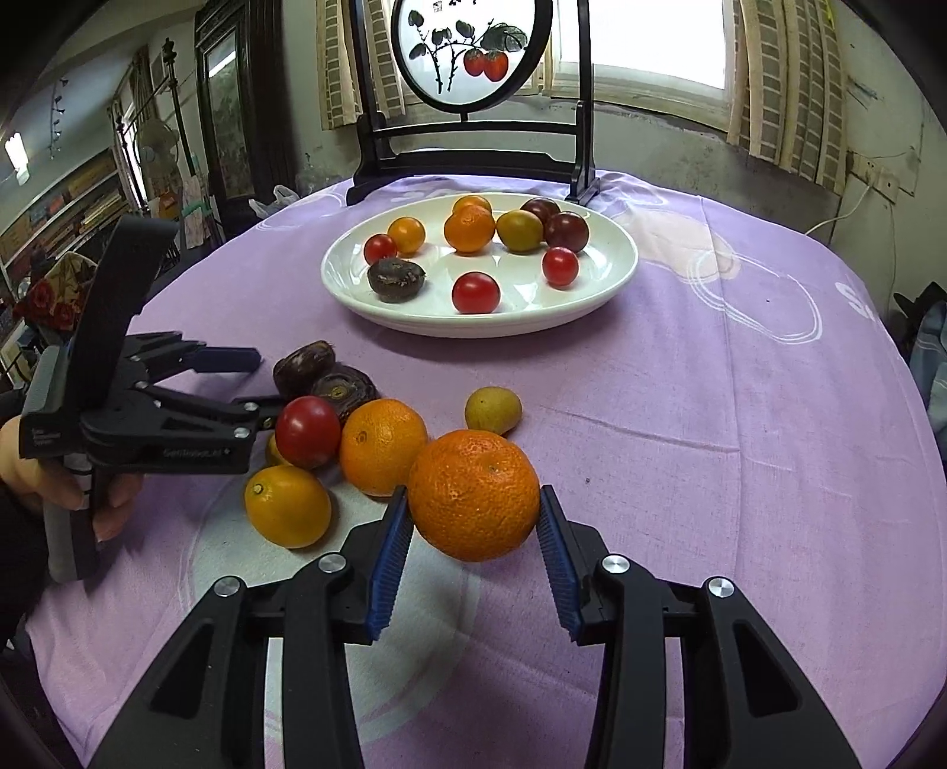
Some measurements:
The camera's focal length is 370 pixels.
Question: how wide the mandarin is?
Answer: 1.6in

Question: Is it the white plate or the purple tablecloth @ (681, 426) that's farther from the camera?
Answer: The white plate

